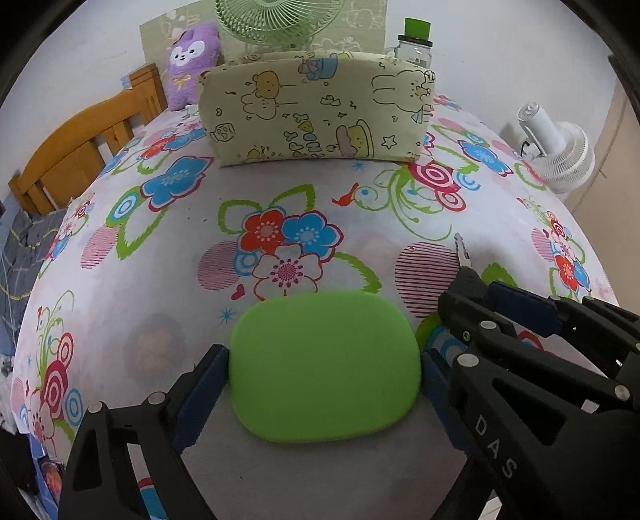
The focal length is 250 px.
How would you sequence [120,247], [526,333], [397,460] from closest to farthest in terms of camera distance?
1. [397,460]
2. [526,333]
3. [120,247]

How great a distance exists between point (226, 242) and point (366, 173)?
130 millimetres

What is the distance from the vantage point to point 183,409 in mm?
64

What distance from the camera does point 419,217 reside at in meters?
0.170

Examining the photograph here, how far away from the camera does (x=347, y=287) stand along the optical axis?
0.137 m

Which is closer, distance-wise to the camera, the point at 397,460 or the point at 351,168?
the point at 397,460

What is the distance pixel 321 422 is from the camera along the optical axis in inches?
3.60

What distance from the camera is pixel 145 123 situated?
1.382ft

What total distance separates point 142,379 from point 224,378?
60mm

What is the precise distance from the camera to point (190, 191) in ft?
0.626

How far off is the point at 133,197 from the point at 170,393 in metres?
0.237

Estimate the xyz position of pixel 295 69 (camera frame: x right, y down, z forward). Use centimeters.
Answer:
(-2.0, -15.2, 12.8)

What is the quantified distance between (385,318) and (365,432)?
0.055 m

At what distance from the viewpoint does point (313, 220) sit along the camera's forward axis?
0.166m

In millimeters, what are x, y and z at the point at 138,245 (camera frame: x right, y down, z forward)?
(-151, -29, 159)

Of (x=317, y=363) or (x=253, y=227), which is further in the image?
(x=253, y=227)

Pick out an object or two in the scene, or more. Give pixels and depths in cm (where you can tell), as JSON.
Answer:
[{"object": "green fan", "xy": [280, 20]}, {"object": "wooden headboard", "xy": [79, 143]}, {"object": "cartoon-print fabric box", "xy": [317, 116], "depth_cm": 16.5}, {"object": "flowered tablecloth", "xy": [280, 192], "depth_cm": 18.3}, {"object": "purple plush", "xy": [192, 60]}]

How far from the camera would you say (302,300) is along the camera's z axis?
12.1 cm
